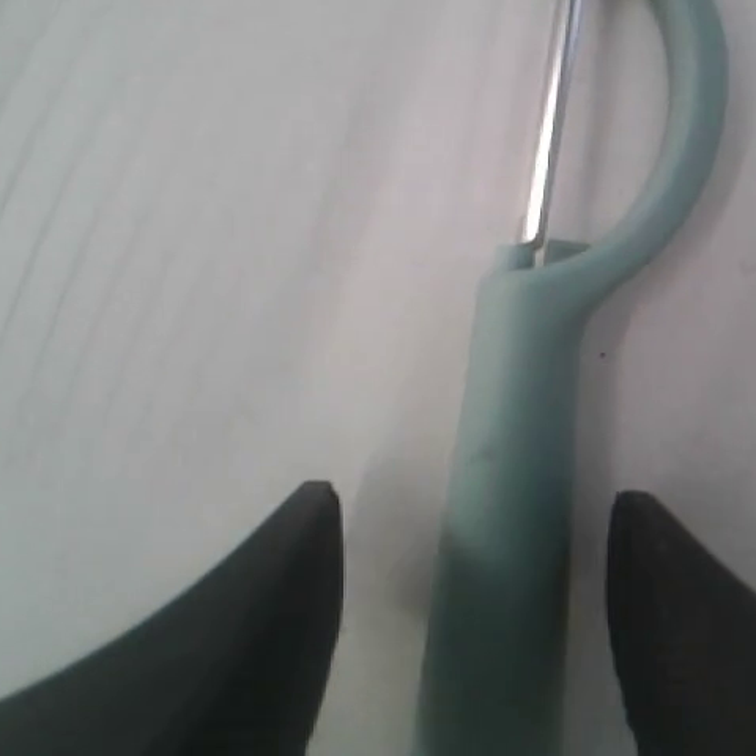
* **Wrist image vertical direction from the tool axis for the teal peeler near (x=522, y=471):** up
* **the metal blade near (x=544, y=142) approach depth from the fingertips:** 31 mm
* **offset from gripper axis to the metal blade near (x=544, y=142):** 12 mm to the right; 59 mm up
